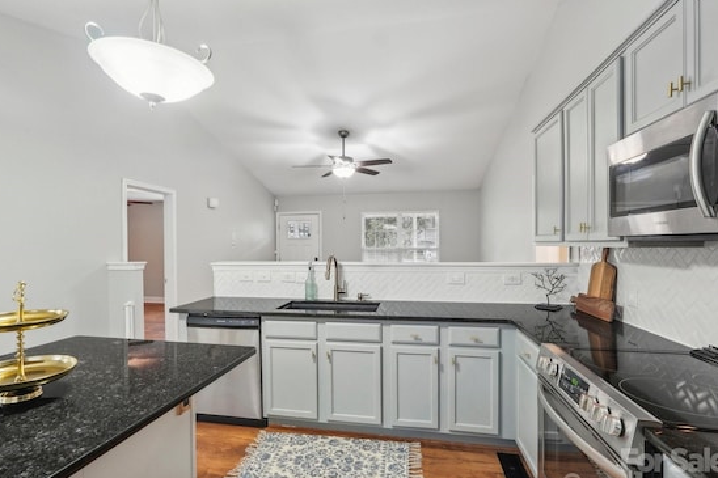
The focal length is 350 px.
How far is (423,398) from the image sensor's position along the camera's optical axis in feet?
7.98

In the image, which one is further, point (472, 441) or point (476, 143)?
point (476, 143)

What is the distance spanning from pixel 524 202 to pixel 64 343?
3.76m

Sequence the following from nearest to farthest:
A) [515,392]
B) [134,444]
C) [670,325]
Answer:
[134,444] < [670,325] < [515,392]

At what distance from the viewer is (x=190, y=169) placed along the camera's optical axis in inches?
163

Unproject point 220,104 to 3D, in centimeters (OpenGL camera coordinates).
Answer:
(-158, 153, -395)

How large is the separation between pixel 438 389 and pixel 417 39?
2.76 meters

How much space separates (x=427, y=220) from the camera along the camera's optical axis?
6.88 m

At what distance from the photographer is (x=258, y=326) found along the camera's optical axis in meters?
2.59

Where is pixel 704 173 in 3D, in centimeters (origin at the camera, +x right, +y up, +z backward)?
(101, 19, -112)

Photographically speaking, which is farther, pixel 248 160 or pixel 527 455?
pixel 248 160

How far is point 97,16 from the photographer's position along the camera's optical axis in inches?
94.0

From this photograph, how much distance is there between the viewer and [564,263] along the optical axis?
2.73 m

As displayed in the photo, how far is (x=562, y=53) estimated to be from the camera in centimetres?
280

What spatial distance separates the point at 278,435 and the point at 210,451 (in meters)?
0.47

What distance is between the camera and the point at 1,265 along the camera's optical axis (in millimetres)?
2219

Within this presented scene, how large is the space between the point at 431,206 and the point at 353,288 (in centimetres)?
415

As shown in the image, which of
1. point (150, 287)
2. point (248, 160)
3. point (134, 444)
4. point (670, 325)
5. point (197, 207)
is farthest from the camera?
point (150, 287)

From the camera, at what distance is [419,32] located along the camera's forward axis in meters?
2.97

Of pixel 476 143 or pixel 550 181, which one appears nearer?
pixel 550 181

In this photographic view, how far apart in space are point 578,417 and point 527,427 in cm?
90

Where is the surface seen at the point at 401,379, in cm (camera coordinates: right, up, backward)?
(28, -97, -245)

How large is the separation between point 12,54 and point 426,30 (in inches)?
119
